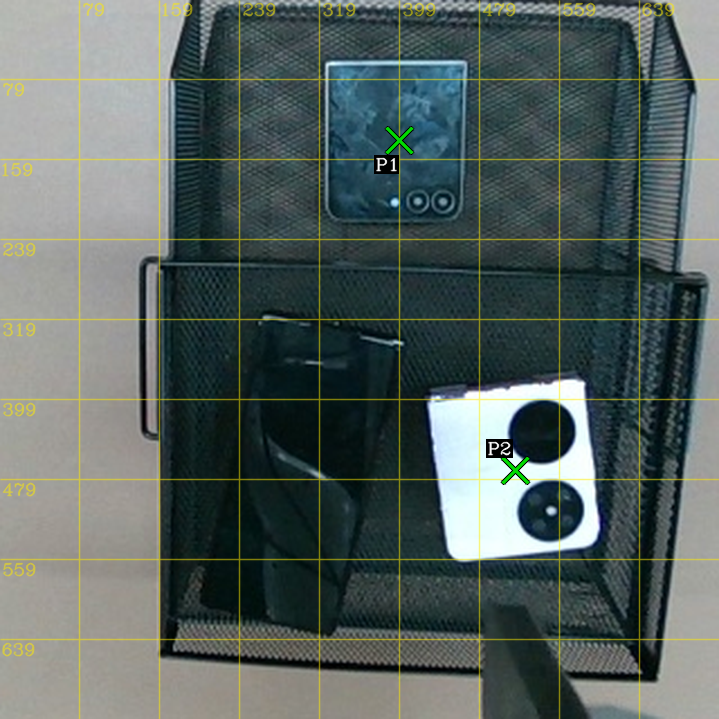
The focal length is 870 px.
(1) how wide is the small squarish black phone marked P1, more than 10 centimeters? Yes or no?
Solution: No
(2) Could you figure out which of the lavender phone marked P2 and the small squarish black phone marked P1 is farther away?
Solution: The small squarish black phone.
